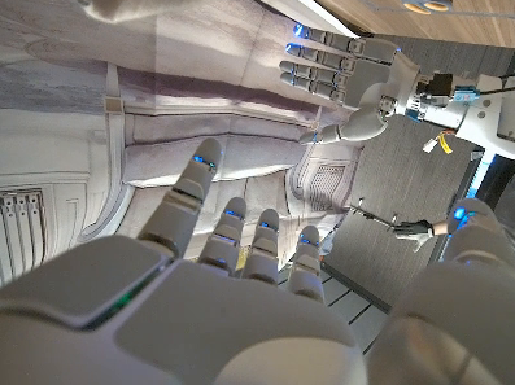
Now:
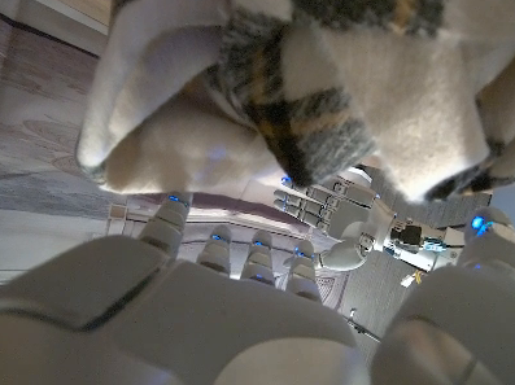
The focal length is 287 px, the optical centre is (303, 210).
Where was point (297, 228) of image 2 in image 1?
[304, 116]
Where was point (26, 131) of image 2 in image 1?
out of view
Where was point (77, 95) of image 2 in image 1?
out of view
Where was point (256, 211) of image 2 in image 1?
[259, 99]
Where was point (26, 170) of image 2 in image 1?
out of view
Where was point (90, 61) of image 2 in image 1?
out of view
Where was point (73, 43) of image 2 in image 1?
out of view
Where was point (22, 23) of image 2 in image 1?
out of view
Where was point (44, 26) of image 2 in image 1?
out of view
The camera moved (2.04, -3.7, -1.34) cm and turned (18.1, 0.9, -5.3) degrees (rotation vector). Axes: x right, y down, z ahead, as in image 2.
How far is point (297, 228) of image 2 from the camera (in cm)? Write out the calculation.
In image 1: (304, 116)
Lens distortion: small, but non-square pixels can throw off triangulation
Depth by eye: about 96.9 cm
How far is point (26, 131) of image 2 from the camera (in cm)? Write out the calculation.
In image 1: out of view, so can't triangulate
Depth by eye: about 41.8 cm
